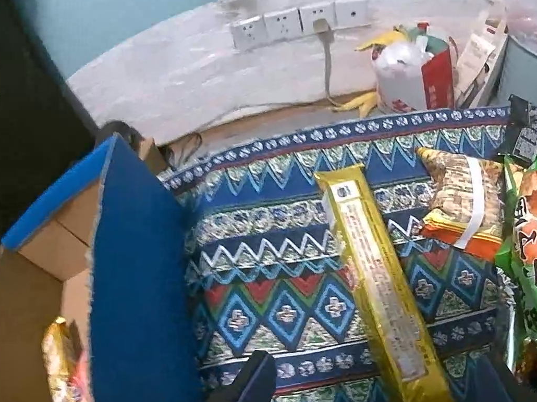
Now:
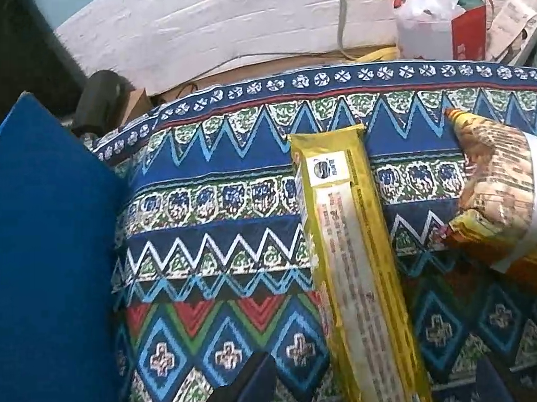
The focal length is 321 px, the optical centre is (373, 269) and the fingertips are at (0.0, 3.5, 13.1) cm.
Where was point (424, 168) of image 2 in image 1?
[405, 189]
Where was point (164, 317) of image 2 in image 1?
[238, 293]
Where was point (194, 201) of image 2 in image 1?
[252, 218]
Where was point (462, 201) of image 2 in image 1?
[430, 205]
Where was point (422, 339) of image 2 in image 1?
[414, 295]
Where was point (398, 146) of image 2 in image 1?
[386, 176]
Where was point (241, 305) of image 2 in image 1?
[293, 281]
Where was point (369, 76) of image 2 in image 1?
[363, 129]
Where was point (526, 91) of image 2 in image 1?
[473, 127]
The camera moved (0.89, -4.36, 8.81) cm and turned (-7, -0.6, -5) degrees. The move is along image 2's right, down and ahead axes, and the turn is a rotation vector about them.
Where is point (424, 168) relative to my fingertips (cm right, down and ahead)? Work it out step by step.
In image 1: (405, 189)
Lens distortion: small
Corrected for the turn = (405, 189) rotated by (7, 0.6, 5) degrees = (419, 149)
Shift in y = 149 − 168 = -19 px
Pixels from centre = 149 − 269 = -120 px
Depth = (focal length × move down − pixels from centre × move ahead) ÷ shift = (321 × (-4.36) − (-120) × 8.81) ÷ (-19) = (-1399.56 − (-1057.2)) ÷ (-19) = -342.36 ÷ (-19) = 18.0 cm
Right of the camera ≈ 3.0 cm
Down from the camera ≈ -5.9 cm
From the fingertips = (right, down, depth) − fingertips = (3.0, -5.9, 18.0) − (0.0, 3.5, 13.1) = (3.0, -9.4, 4.9) cm
Is that point where the fingertips would close? no
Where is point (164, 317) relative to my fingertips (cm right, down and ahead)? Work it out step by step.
In image 1: (238, 293)
Lens distortion: too large to triangulate
Depth ≈ 13.9 cm
Right of the camera ≈ -10.8 cm
Down from the camera ≈ 2.5 cm
From the fingertips = (right, down, depth) − fingertips = (-10.8, 2.5, 13.9) − (0.0, 3.5, 13.1) = (-10.8, -1.0, 0.8) cm
Is that point where the fingertips would close? no
